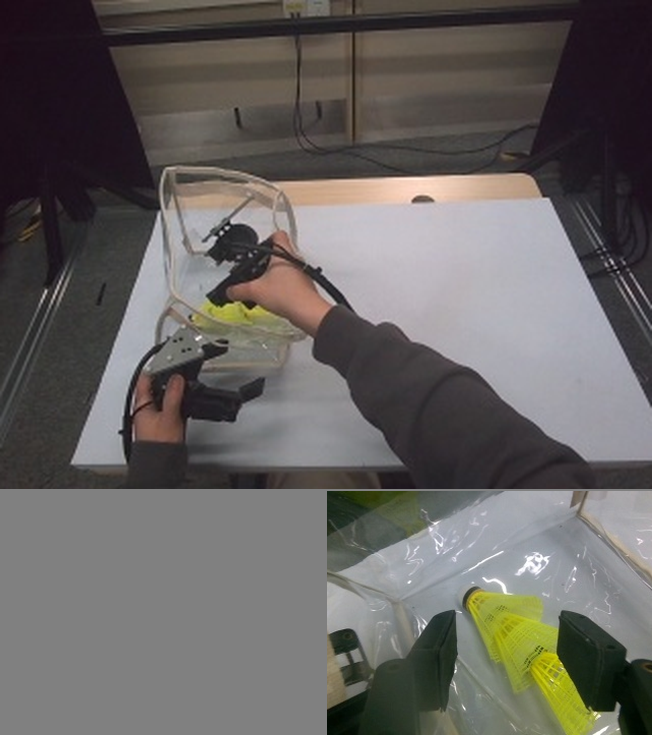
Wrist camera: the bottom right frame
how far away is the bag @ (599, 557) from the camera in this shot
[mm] Around 237 millimeters.
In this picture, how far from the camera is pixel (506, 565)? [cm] Somewhere near 24.7 centimeters.
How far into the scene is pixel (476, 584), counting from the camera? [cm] Roughly 24.3 centimeters from the viewpoint.
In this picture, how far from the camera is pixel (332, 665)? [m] 0.097 meters, roughly.
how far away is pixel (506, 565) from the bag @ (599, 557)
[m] About 0.101 meters, straight-line.
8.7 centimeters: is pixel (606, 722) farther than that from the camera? yes
